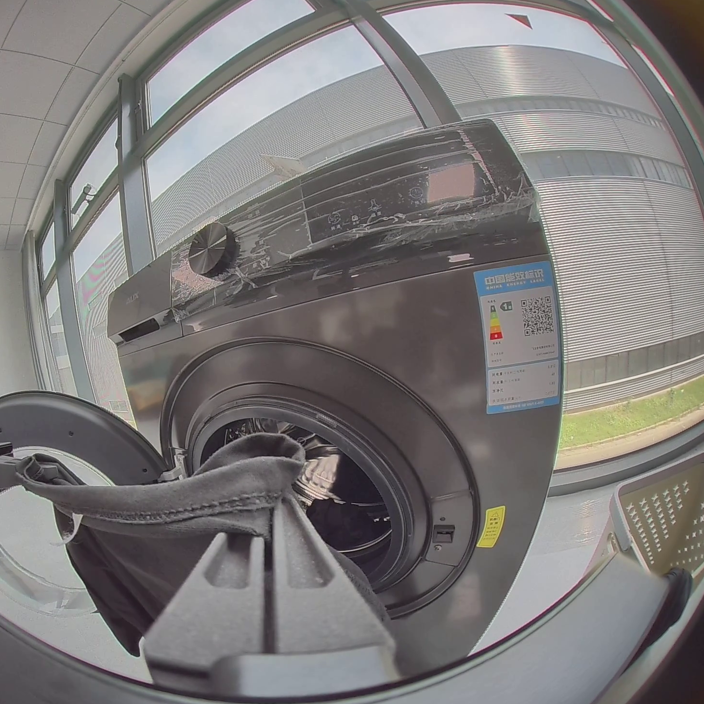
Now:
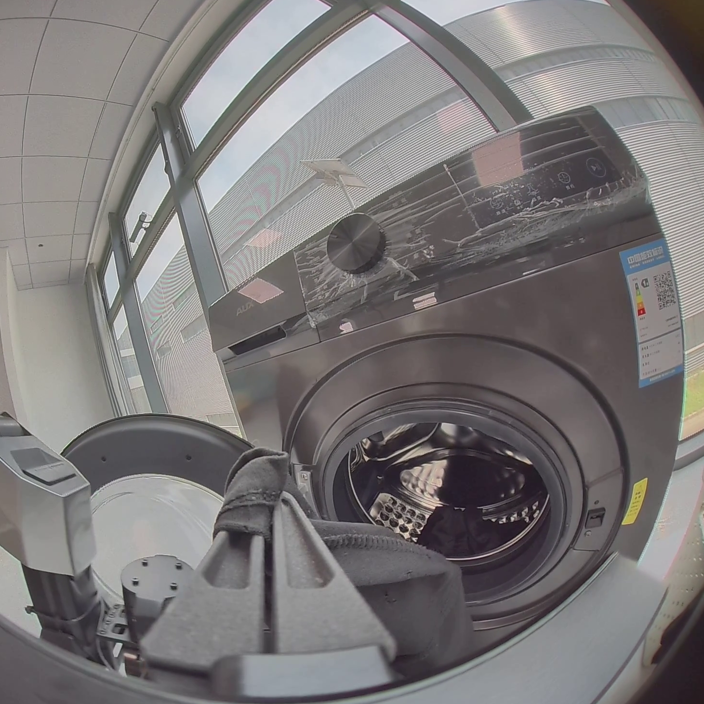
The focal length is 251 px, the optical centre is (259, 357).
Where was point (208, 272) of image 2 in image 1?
[141, 255]
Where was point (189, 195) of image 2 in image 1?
[134, 174]
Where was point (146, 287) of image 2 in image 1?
[85, 263]
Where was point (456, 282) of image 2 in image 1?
[291, 292]
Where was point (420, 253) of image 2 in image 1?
[258, 263]
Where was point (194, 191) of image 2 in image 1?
[141, 170]
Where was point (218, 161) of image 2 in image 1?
[172, 143]
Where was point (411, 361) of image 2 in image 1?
[250, 361]
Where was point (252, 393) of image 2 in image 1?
[136, 379]
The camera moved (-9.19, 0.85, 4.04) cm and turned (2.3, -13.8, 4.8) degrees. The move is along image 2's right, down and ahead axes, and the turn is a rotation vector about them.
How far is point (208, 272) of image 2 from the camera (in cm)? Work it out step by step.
In image 1: (141, 255)
Lens distortion: too large to triangulate
Depth by eye ~ 137.3 cm
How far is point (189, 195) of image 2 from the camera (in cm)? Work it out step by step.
In image 1: (134, 174)
Lens distortion: too large to triangulate
Depth by eye ~ 140.2 cm
